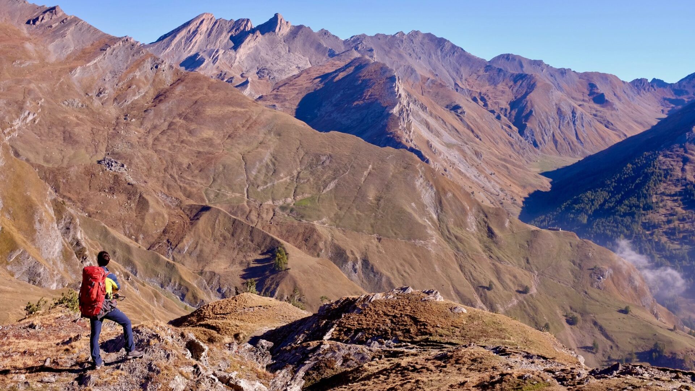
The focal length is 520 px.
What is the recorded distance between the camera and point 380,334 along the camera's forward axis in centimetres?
4044

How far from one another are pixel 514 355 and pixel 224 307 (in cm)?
2887

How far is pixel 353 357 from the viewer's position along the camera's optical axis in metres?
34.7

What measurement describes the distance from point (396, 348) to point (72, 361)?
2119 centimetres

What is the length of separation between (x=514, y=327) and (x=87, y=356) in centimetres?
3242

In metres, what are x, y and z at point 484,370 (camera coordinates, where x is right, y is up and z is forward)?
(7.91, -10.09, 30.00)

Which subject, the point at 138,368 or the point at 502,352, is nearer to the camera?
the point at 138,368

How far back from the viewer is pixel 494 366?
3103 cm

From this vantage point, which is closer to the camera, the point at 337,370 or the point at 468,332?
the point at 337,370

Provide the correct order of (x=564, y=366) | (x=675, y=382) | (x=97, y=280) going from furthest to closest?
(x=564, y=366) > (x=675, y=382) > (x=97, y=280)

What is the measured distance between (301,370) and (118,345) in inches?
440

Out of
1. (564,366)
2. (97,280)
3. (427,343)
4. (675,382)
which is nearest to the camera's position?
(97,280)

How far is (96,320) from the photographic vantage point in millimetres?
22594

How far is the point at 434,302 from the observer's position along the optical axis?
4612cm

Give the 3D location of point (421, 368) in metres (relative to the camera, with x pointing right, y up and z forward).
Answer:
(4.44, -10.34, 31.25)

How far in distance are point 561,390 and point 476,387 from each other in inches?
156

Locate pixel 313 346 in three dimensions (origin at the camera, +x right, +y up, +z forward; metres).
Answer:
(-2.27, -10.15, 35.00)

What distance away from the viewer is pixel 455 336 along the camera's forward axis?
40.3 m

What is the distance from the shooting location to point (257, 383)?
2833cm

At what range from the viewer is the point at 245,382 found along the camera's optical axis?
87.5 ft

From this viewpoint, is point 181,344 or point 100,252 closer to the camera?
point 100,252

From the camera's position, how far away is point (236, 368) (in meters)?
29.7

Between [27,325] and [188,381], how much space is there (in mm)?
12017
